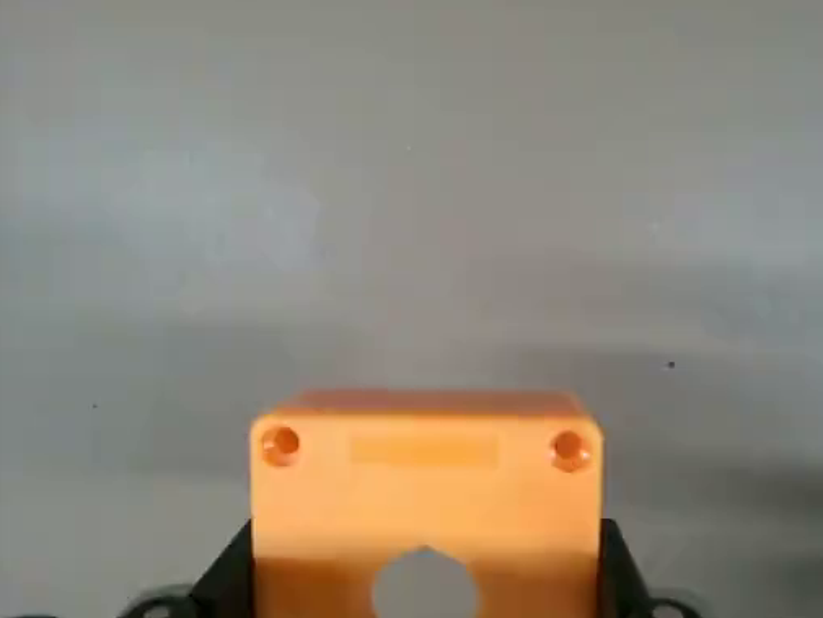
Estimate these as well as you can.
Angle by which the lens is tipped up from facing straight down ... 7°
